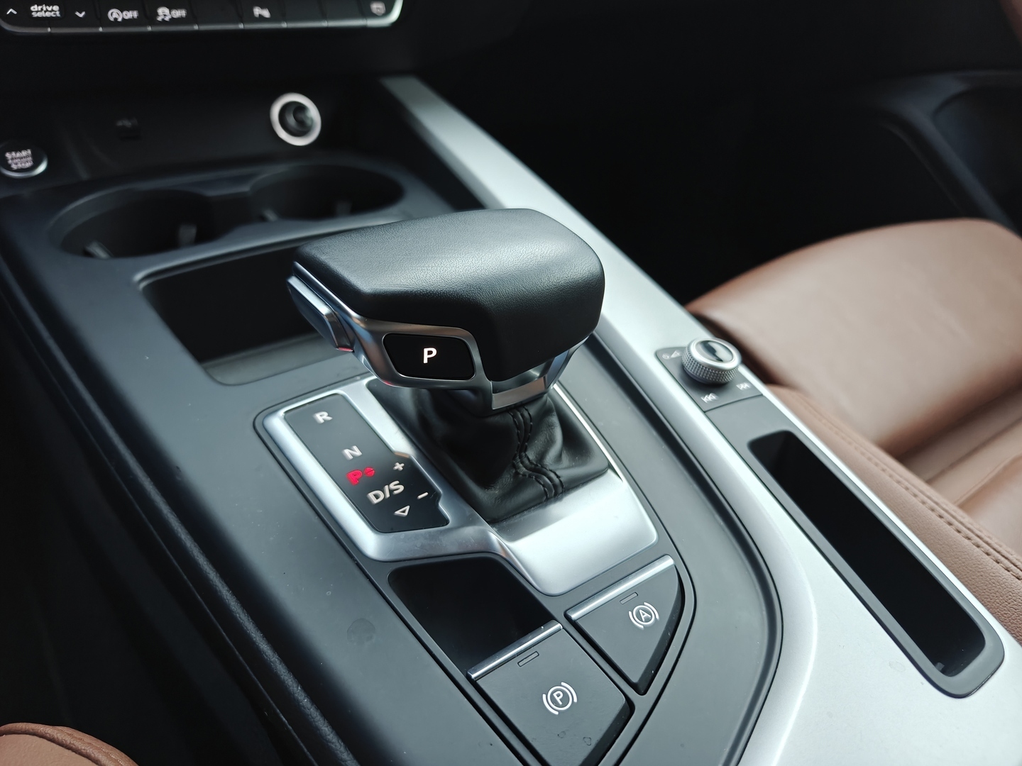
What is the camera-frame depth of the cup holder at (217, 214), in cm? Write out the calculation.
Edge pixels: (63, 234), (401, 187)
Real span across the view ≈ 19.8 cm
Span in the image = √((401 − 63)² + (234 − 187)²) = 341 px
Focal length ≈ 680 px
Distance = focal length × real span ÷ span in the image = 680 × 19.8 ÷ 341 = 39.5 cm
